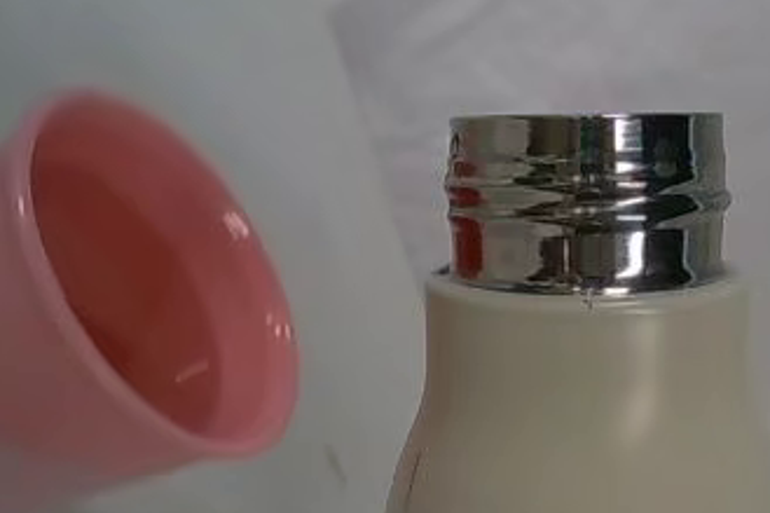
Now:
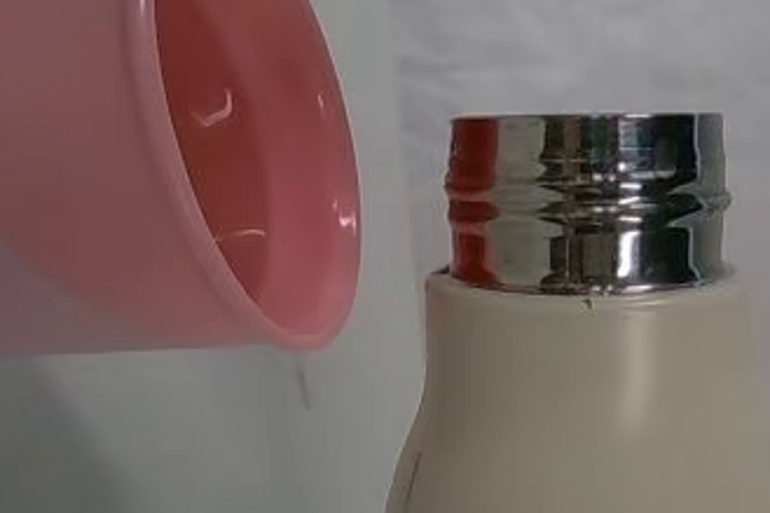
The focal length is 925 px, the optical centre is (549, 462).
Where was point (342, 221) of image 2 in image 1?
[277, 331]
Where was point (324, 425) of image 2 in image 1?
[362, 492]
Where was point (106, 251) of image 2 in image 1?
[56, 420]
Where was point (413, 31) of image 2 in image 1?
[387, 101]
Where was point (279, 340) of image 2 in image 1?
[224, 455]
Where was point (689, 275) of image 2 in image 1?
on the gripper
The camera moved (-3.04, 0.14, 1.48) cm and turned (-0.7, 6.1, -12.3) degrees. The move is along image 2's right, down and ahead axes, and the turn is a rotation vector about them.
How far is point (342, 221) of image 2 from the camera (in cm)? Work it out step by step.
Same point in image 1: (277, 331)
Lens distortion: small
Without the rotation = (277, 331) rotated by (0.7, -6.1, 12.3) degrees = (204, 247)
Parallax in x = 204 - 342 = -138 px
Pixels from centre = 204 - 549 = -345 px
Depth = (focal length * move right - pixels from centre * move ahead) / parallax = (925 * (-3.04) - (-345) * 1.48) / (-138) = (-2812 - (-510.6)) / (-138) = -2301.4 / (-138) = 16.7 cm
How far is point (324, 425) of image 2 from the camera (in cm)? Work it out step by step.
Same point in image 1: (362, 492)
Lens distortion: small
Without the rotation = (362, 492) rotated by (0.7, -6.1, 12.3) degrees = (257, 429)
Parallax in x = 257 - 324 = -67 px
Pixels from centre = 257 - 549 = -292 px
Depth = (focal length * move right - pixels from centre * move ahead) / parallax = (925 * (-3.04) - (-292) * 1.48) / (-67) = (-2812 - (-432.16)) / (-67) = -2379.84 / (-67) = 35.5 cm
